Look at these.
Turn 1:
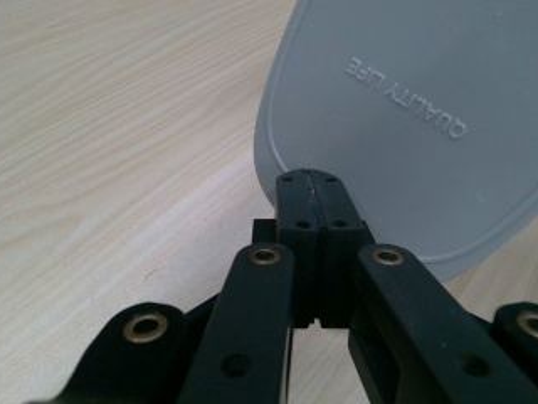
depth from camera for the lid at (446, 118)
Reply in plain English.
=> I'd estimate 4.1 inches.
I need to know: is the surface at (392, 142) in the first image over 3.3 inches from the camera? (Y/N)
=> Y
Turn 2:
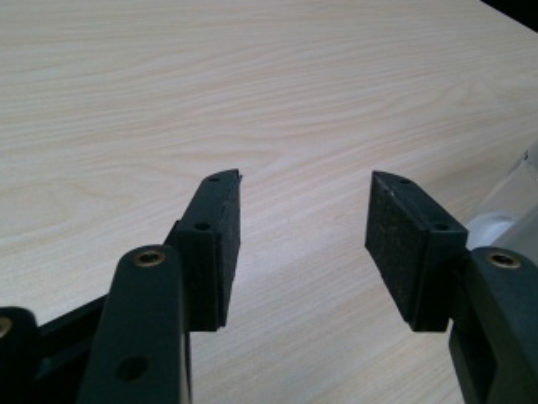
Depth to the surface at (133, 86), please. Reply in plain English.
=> That's 10.0 inches.
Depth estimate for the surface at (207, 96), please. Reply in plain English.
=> Its depth is about 10.3 inches.
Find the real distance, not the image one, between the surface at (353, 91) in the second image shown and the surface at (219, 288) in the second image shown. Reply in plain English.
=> Around 10.4 inches, point to point.
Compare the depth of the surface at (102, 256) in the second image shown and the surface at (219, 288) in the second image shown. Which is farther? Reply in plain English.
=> That's the surface at (102, 256) in the second image shown.
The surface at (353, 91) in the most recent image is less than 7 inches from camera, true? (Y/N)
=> N
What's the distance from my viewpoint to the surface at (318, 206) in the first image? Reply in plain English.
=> Around 3.7 inches.
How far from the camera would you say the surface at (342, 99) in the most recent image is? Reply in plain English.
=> About 11.6 inches from the camera.
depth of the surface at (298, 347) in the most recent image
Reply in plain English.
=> 6.2 inches.
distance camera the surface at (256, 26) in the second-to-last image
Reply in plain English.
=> Somewhere near 13.9 inches.
